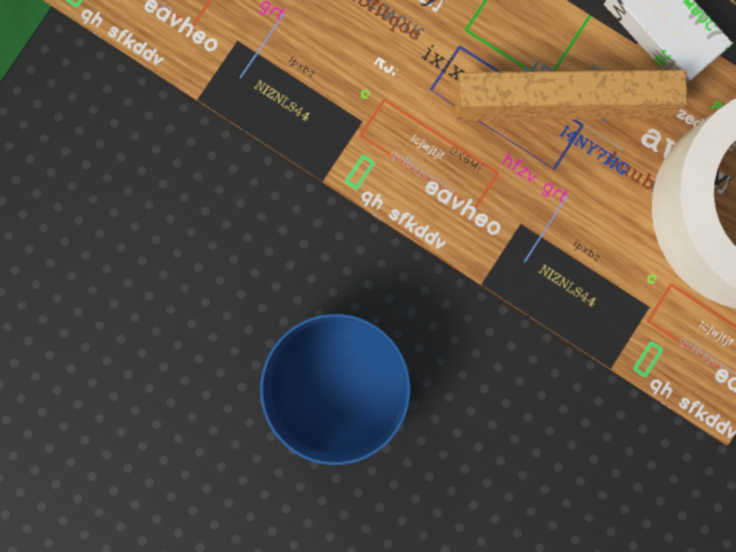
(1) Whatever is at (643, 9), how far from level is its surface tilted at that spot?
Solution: About 0 deg.
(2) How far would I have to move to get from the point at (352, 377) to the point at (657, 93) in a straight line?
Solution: About 21.4 cm.
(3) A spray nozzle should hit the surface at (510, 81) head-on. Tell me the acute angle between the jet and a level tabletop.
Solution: About 90 deg.
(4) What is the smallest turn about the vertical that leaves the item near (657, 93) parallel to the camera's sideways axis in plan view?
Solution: About 1 deg.
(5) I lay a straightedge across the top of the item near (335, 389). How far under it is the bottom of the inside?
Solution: About 4.3 cm.
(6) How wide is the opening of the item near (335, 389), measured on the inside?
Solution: About 7.0 cm.
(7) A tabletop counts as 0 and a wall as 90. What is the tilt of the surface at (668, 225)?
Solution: About 90 deg.
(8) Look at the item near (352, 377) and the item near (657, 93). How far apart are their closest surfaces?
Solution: About 11.9 cm.
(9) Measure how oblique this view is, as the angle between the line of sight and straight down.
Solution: About 5 deg.
